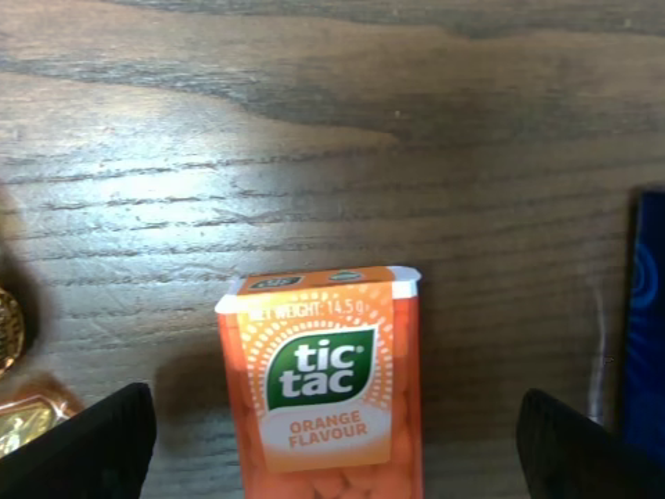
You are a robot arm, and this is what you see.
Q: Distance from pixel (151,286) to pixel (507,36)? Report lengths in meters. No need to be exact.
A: 0.09 meters
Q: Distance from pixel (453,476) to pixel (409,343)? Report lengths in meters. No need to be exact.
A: 0.05 meters
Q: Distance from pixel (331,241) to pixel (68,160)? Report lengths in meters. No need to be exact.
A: 0.06 meters
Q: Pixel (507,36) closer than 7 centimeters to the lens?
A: no
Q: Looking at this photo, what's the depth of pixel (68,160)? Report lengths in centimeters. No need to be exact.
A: 9 centimeters
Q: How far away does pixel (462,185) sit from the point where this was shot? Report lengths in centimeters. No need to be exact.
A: 10 centimeters
